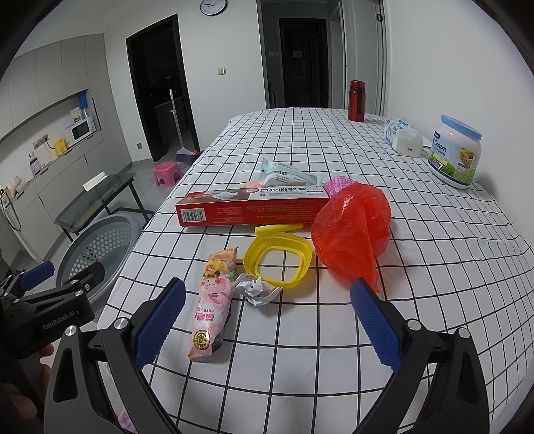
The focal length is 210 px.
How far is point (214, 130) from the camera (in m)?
2.263
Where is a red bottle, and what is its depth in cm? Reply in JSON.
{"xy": [356, 100], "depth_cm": 67.2}
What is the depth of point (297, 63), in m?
2.655
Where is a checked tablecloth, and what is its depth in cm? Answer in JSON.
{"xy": [434, 267], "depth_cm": 20.5}
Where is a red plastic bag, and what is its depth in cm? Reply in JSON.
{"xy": [354, 234], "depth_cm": 16.8}
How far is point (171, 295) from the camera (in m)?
0.092
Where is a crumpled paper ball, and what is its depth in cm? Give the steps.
Location: (257, 289)
Endpoints: (234, 280), (273, 299)
Apparent size = √((273 − 234)² + (299 − 280)²) = 43 px
Actual size ≈ 4.1 cm
Distance from the camera = focal length × actual size / apparent size = 210 × 4.1 / 43 = 20.0 cm
